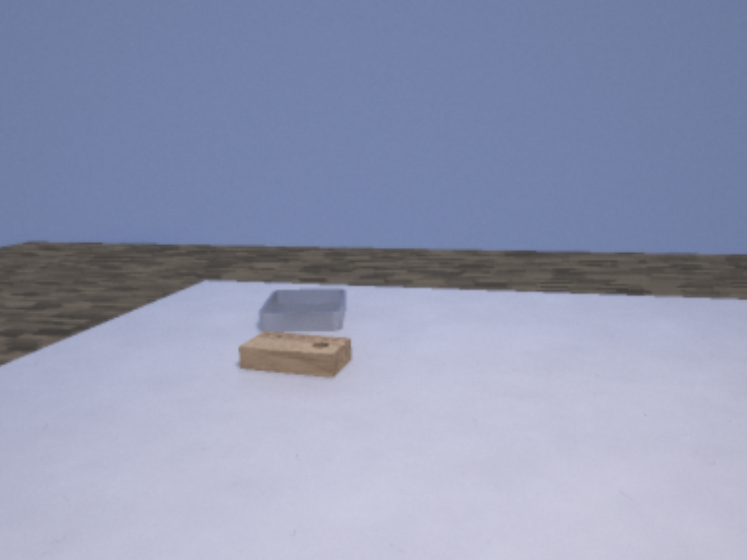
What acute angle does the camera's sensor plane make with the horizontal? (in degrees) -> 78
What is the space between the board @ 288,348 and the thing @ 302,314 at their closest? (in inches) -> 2.4
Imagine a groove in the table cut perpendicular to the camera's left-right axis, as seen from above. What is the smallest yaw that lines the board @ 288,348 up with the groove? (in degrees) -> 73
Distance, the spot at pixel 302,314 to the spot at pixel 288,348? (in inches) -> 4.3
